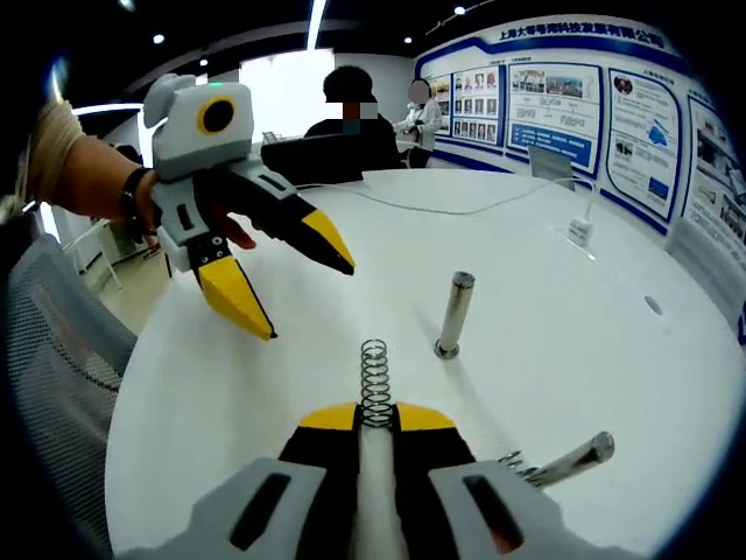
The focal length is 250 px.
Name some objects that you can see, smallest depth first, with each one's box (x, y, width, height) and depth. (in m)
1. silver metal cylinder: [435, 271, 39, 88]; 0.142 m
2. white power adapter: [568, 218, 25, 31]; 0.270 m
3. black laptop: [261, 134, 102, 53]; 0.488 m
4. gray mesh chair: [528, 146, 47, 45]; 1.065 m

